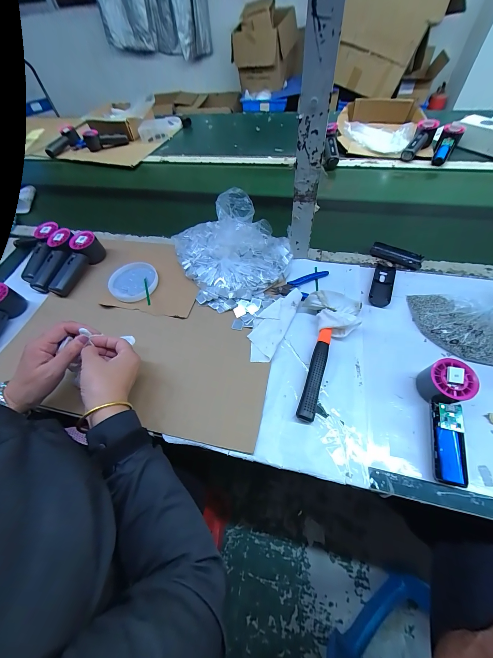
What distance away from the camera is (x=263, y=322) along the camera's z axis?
46.8cm

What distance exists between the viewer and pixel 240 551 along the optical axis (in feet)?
2.796

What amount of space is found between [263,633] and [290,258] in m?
1.072

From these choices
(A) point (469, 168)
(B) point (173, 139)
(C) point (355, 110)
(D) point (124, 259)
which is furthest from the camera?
(B) point (173, 139)

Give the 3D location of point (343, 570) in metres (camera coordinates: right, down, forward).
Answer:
(0.312, 0.776, 0.811)

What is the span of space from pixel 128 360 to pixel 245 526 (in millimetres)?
848

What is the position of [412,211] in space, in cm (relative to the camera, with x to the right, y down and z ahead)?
(41.9, -29.8, 63.8)

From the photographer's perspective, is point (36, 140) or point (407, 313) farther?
point (36, 140)

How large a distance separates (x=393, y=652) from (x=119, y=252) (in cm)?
131.1

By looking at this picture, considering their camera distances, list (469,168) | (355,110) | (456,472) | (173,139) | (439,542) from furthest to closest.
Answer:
(173,139) → (355,110) → (469,168) → (439,542) → (456,472)

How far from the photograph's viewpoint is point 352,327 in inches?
17.28

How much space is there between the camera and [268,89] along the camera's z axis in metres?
2.036

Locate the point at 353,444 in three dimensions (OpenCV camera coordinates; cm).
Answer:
(15.2, 16.4, 35.8)

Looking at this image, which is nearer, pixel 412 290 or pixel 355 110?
pixel 412 290

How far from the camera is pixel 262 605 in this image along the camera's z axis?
2.562ft

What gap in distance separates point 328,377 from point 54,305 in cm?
66.5

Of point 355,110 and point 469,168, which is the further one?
point 355,110

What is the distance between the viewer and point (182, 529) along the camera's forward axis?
257 mm

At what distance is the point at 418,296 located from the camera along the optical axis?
466mm

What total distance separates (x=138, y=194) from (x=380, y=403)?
3.055 ft

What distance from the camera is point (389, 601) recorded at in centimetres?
68.9

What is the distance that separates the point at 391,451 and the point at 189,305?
1.593 feet

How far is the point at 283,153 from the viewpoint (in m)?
0.866
